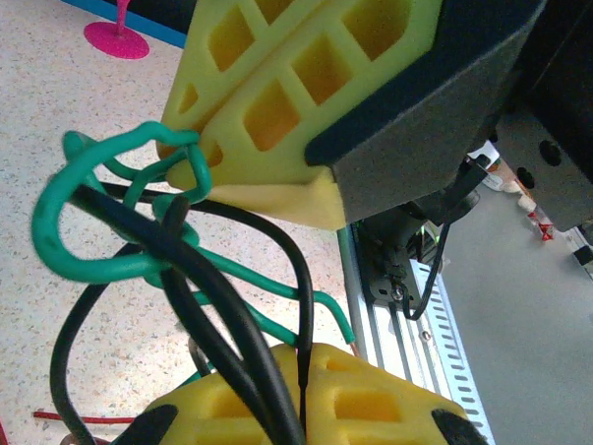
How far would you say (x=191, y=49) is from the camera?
3.09 inches

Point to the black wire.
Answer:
[229, 326]

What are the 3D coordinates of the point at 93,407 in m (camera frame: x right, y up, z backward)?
(-0.127, -0.116, -0.237)

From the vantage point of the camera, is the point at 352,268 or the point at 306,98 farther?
the point at 352,268

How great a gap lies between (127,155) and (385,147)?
0.37 meters

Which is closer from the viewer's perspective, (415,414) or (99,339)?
(415,414)

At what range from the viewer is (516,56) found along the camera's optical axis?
5.3cm

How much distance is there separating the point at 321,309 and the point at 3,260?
0.837 feet

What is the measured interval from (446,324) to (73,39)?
0.54m

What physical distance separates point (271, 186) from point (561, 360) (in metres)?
0.56

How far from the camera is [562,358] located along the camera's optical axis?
479 millimetres

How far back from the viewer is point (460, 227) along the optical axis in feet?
1.87

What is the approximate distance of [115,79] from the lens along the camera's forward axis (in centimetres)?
43.7

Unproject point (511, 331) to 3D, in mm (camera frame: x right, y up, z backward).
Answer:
(268, -135, -469)

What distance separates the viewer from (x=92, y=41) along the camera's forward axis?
1.502 ft

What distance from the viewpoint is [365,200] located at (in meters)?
0.08

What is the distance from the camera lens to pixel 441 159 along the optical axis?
76mm

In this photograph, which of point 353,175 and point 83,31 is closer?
point 353,175
